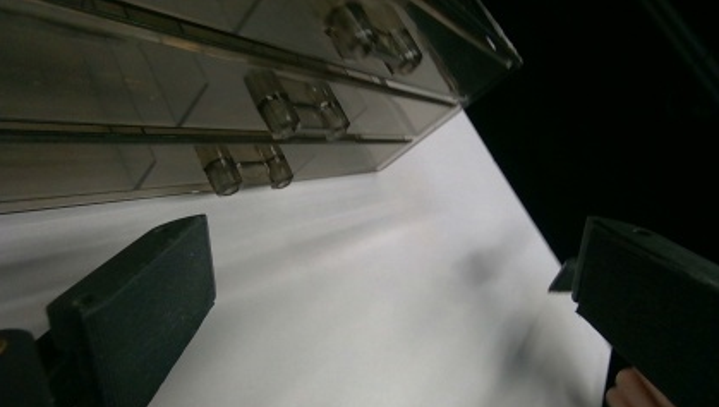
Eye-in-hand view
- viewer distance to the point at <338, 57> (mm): 109
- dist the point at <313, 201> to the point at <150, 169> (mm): 85
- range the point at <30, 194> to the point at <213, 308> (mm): 60
